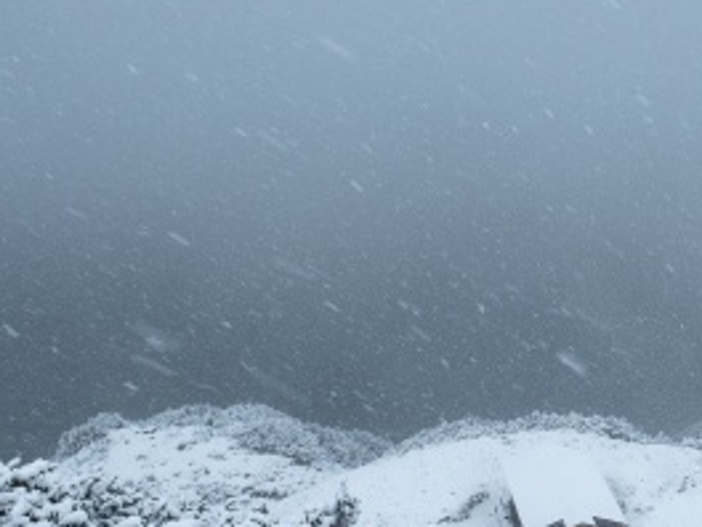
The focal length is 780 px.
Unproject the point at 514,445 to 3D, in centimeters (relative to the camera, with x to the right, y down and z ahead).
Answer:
(715, 796, 3237)

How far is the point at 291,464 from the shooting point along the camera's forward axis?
122 feet

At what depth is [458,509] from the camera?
28.8 meters

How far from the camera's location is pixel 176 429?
4205 cm

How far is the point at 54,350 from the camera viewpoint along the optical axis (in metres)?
62.2

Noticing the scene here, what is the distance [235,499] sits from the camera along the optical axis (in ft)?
105

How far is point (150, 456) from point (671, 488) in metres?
24.2

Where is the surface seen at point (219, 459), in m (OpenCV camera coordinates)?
(-5.76, 9.32, 37.74)

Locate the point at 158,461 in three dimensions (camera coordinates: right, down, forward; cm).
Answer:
(-850, 941, 3811)

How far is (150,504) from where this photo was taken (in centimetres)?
1572

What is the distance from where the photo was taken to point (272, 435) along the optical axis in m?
41.3

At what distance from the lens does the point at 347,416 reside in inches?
2051

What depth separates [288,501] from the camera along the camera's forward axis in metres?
32.3
